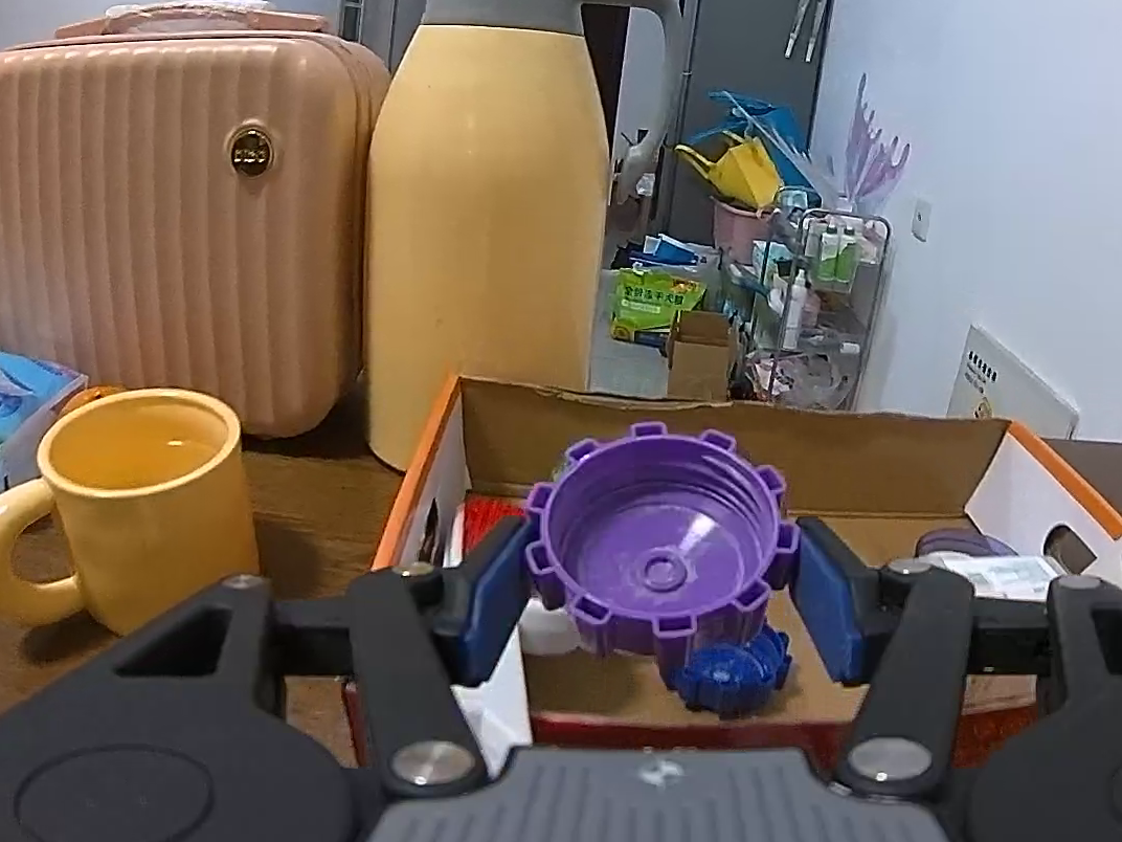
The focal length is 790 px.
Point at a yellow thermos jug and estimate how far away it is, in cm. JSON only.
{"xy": [490, 228], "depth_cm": 39.2}
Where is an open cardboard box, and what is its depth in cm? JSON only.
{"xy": [982, 453], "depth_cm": 44.7}
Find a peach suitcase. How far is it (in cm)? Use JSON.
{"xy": [146, 211], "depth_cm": 36.1}
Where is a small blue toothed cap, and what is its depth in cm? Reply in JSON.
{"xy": [724, 670], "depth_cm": 28.1}
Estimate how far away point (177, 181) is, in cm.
35.8
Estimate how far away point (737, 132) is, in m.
2.679
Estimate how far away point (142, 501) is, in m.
0.245
